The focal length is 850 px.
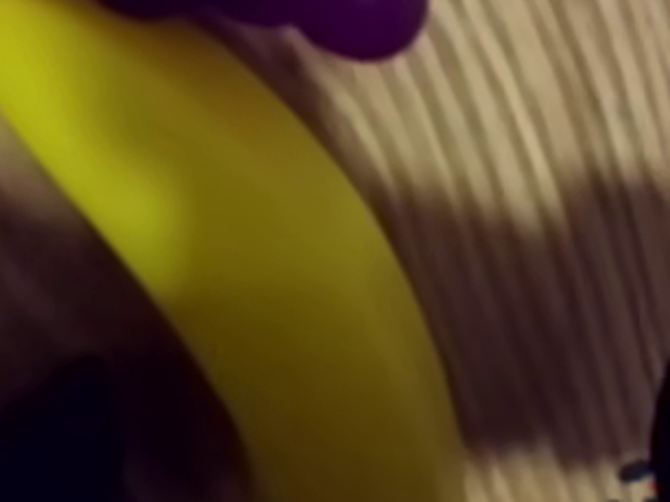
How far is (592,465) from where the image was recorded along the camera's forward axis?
150 millimetres

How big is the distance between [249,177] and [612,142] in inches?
2.67

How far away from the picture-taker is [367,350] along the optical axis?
0.104 meters

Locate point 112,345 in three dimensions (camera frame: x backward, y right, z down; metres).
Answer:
(-0.136, -0.037, 0.016)

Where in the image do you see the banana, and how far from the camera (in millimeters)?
[252,256], 100 millimeters

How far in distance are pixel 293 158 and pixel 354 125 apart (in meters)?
0.031

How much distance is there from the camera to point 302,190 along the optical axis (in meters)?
0.101

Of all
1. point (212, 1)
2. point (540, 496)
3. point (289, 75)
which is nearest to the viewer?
point (212, 1)

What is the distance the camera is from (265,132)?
4.01 inches

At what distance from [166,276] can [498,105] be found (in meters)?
0.062

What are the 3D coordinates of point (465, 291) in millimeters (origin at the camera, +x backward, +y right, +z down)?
(-140, 22, 7)

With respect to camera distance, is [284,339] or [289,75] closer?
[284,339]

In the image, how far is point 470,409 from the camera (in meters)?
0.145

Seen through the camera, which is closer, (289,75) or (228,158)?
(228,158)

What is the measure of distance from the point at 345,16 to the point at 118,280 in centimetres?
6.0

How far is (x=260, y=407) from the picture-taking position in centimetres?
10.6

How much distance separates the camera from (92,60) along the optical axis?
9.7cm

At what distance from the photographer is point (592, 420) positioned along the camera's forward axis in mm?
148
